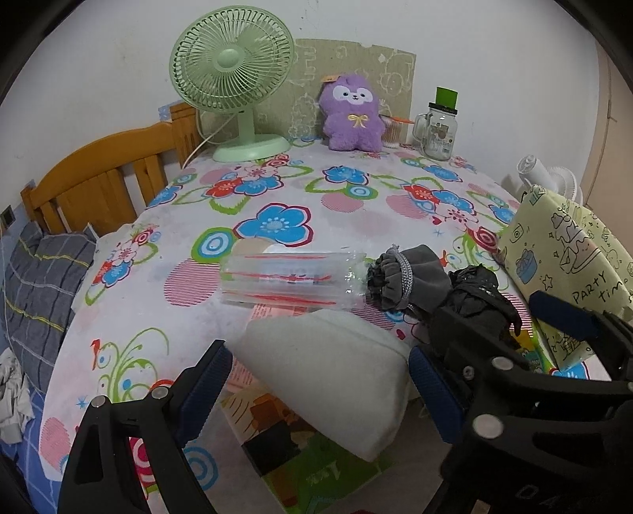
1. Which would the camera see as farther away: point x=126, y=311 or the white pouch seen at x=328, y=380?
point x=126, y=311
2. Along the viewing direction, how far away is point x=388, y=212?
11 in
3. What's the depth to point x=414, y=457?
4 in
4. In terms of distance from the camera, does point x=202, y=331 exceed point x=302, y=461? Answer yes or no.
yes
